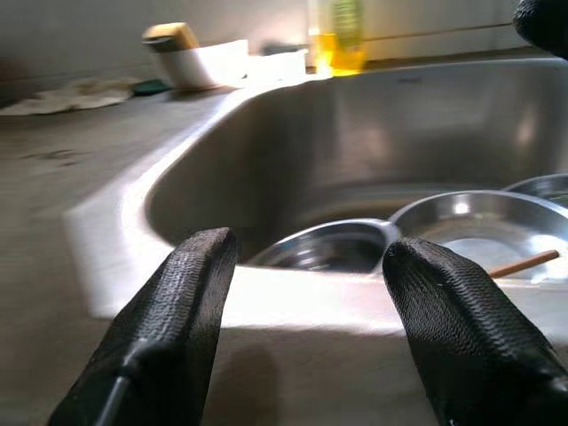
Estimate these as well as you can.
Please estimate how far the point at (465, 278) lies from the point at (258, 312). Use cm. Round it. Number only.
6
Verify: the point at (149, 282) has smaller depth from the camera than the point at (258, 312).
yes
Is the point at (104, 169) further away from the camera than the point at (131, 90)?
no
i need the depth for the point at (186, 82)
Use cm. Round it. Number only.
51
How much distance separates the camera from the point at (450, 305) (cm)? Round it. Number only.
7
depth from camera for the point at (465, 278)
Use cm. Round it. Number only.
7
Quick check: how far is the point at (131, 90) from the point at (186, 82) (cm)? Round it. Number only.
13
